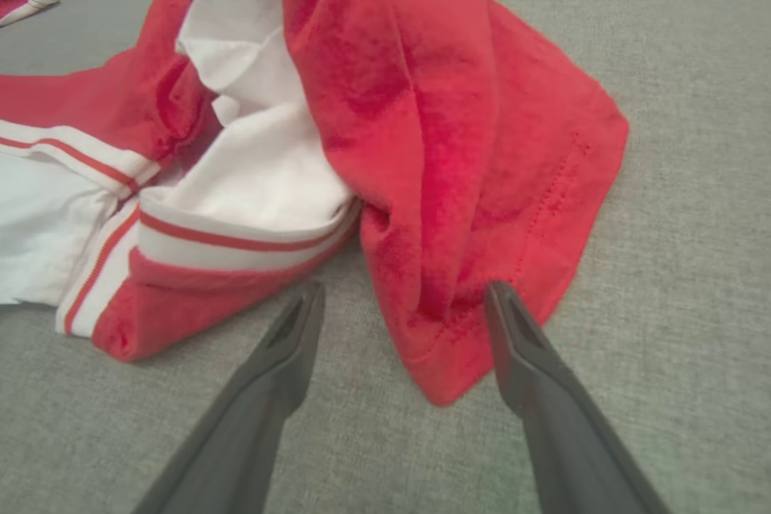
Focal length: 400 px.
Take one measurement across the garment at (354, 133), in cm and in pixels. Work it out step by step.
Real size ≈ 18.6 cm
Opposite edges: (67, 332), (519, 20)
Size in pixels = √((519 − 67)² + (332 − 20)²) = 549 px
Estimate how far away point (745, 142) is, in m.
0.142
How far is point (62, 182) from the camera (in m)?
0.145
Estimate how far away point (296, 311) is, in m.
0.095
